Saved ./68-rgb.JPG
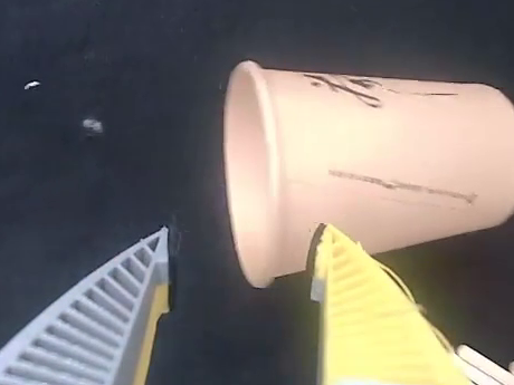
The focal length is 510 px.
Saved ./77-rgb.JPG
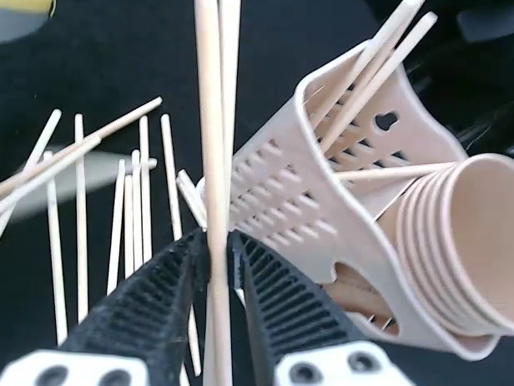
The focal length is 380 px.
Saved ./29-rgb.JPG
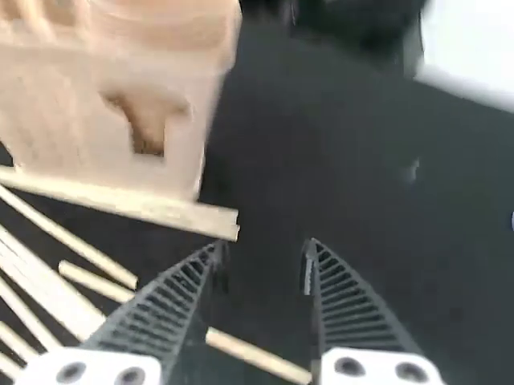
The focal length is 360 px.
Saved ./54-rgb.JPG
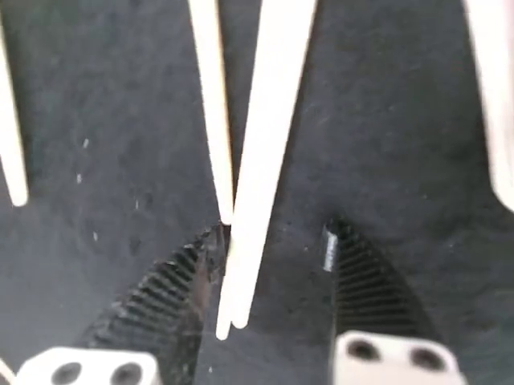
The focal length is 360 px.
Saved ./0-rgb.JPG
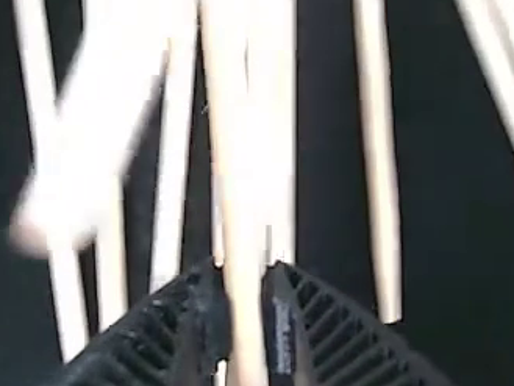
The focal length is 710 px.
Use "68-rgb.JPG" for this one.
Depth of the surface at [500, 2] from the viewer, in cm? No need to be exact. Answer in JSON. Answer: {"estimate_cm": 21}
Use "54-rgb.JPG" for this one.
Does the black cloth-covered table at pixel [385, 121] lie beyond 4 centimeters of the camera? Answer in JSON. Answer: {"estimate": true}
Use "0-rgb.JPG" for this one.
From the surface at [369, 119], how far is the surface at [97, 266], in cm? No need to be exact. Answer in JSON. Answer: {"estimate_cm": 8}
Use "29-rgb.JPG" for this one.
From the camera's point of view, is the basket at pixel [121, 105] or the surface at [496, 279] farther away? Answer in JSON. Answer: {"estimate": "surface at [496, 279]"}
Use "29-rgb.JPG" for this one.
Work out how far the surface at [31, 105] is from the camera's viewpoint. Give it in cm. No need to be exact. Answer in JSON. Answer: {"estimate_cm": 22}
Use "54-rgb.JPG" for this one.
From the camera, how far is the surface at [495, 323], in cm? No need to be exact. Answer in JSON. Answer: {"estimate_cm": 13}
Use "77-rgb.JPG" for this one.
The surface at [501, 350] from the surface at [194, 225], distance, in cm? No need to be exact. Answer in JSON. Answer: {"estimate_cm": 33}
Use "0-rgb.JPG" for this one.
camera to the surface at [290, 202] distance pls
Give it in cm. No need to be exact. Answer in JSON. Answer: {"estimate_cm": 19}
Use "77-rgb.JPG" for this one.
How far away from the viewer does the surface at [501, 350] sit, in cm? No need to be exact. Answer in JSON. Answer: {"estimate_cm": 38}
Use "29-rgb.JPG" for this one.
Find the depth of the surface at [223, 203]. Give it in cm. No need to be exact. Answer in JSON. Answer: {"estimate_cm": 31}
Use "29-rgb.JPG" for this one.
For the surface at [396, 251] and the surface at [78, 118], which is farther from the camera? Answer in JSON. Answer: {"estimate": "surface at [396, 251]"}
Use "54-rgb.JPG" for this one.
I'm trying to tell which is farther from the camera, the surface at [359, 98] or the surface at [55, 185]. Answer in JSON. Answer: {"estimate": "surface at [55, 185]"}
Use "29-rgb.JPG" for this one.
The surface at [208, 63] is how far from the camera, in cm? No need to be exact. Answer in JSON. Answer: {"estimate_cm": 18}
